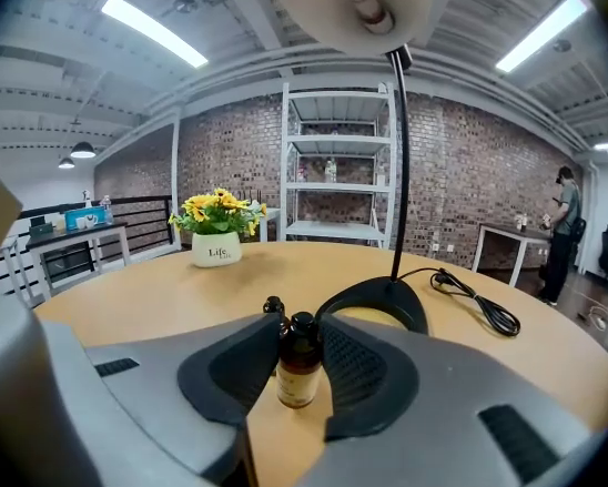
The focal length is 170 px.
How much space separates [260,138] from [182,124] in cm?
170.3

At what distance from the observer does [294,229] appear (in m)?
1.60

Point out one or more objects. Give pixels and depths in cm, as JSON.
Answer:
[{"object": "small amber bottle", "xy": [299, 375], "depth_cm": 10.7}]

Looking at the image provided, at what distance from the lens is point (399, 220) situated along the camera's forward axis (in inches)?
9.92

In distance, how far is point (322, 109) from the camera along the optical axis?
1462 millimetres

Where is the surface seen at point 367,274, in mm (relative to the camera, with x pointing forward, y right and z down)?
(364, 143, 71)

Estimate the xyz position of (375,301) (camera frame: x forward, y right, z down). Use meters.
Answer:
(0.246, 0.111, 0.091)

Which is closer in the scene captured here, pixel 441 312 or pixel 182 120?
pixel 441 312

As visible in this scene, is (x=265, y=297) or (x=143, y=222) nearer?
(x=265, y=297)

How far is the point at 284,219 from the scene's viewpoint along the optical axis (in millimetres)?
1529

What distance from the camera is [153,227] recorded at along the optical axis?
2.48 metres

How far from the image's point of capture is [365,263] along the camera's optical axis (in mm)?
431

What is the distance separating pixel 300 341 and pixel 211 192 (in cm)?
282.7

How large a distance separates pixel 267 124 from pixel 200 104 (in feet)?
4.70

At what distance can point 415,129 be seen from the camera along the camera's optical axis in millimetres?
1608

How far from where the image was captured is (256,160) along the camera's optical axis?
82.80 inches

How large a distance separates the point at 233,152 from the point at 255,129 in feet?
1.55

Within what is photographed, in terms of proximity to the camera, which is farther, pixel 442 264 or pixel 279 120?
pixel 279 120
